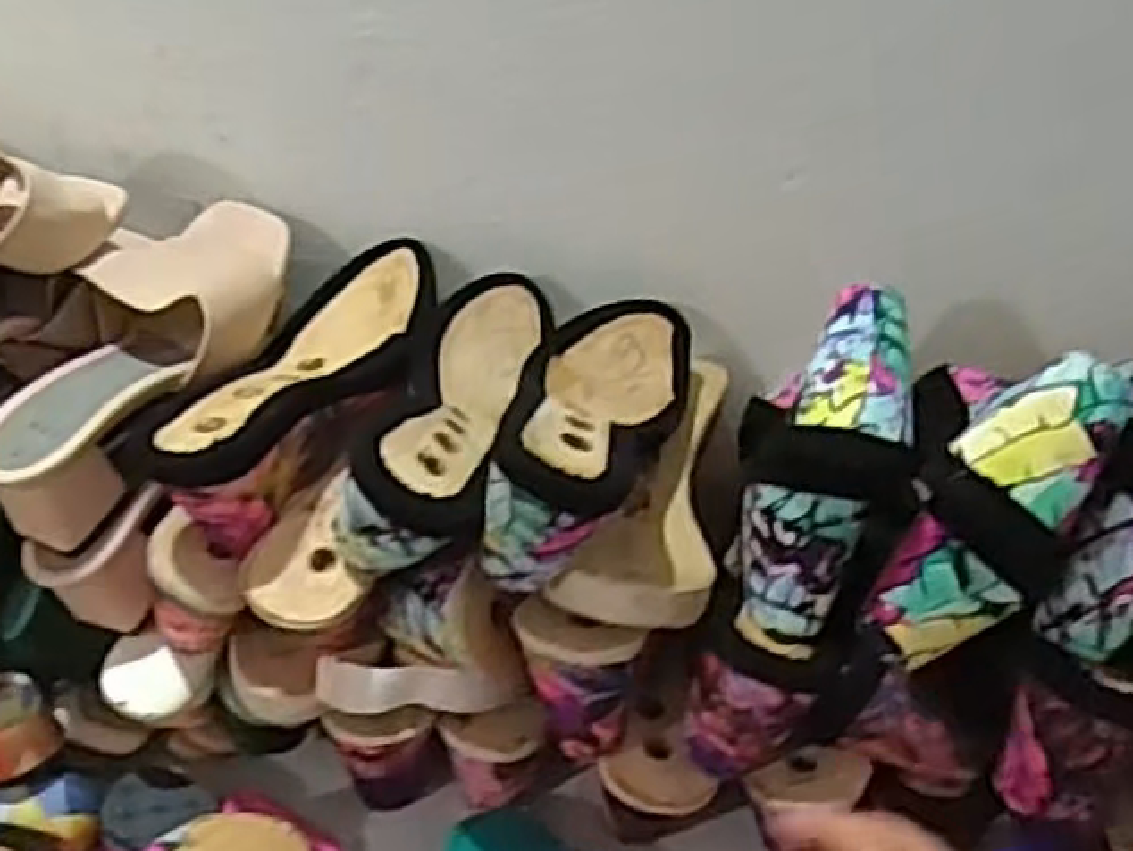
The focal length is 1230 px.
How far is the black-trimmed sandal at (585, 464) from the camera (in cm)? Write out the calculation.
Edges: (658, 300), (498, 589)
Physical span: about 16.6 cm
Span in the image = sqrt((658 - 498)^2 + (589 - 300)^2) = 330 px
Distance from the camera = focal length * physical span / span in the image = 1230 * 16.6 / 330 = 61.9 cm
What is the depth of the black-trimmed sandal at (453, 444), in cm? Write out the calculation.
Edges: (517, 274), (493, 574)
Physical span: about 15.4 cm
Span in the image = sqrt((517 - 493)^2 + (574 - 274)^2) = 301 px
Distance from the camera = focal length * physical span / span in the image = 1230 * 15.4 / 301 = 62.9 cm
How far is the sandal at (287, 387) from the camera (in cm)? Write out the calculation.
Edges: (419, 243), (175, 505)
Physical span: about 19.4 cm
Span in the image = sqrt((419 - 175)^2 + (505 - 243)^2) = 358 px
Distance from the camera = focal length * physical span / span in the image = 1230 * 19.4 / 358 = 66.7 cm
